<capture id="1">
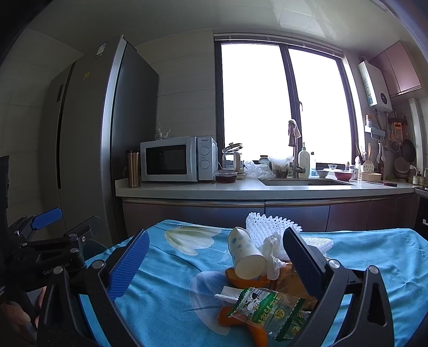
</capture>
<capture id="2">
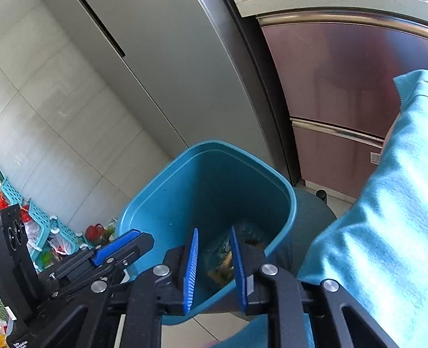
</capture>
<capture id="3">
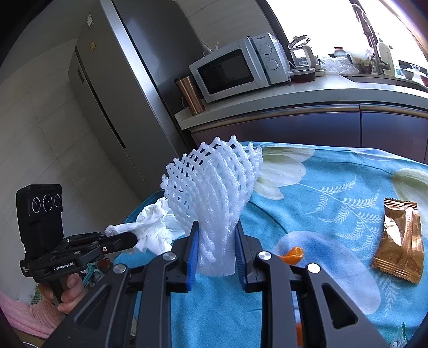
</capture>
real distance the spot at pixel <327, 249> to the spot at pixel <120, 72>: 36.4 inches.
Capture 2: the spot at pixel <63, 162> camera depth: 38.2 inches.
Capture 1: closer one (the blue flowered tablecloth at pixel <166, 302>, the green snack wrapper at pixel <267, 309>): The green snack wrapper.
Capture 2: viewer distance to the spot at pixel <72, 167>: 40.2 inches.
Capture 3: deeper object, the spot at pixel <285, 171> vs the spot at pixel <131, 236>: The spot at pixel <285, 171>.
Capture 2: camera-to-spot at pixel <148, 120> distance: 43.2 inches.
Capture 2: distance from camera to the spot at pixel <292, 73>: 17.6 inches.
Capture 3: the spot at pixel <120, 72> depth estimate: 21.4 inches.
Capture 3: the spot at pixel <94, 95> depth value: 29.8 inches.
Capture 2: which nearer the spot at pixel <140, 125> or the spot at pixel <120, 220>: The spot at pixel <120, 220>.
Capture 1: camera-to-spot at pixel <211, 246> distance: 15.4 inches.
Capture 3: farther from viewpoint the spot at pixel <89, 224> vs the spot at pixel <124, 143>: The spot at pixel <89, 224>.
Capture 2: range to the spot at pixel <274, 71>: 20.4 inches.
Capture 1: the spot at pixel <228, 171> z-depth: 43.1 inches.
